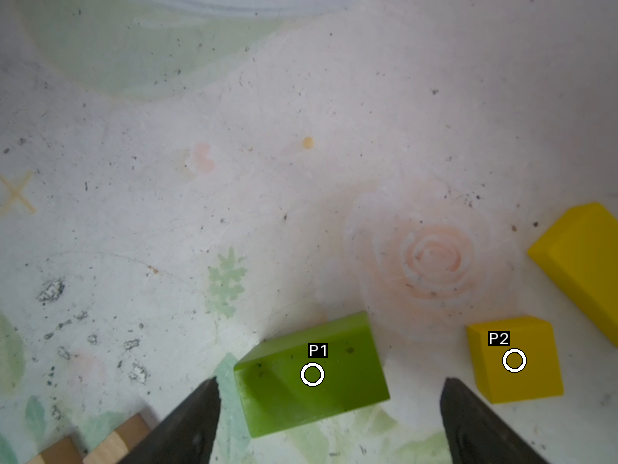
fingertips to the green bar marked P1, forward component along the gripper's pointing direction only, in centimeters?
The green bar marked P1: 1.2 centimeters.

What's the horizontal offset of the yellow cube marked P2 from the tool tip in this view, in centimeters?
Should be 8.0 centimeters right.

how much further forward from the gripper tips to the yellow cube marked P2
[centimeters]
That'd be 1.7 centimeters.

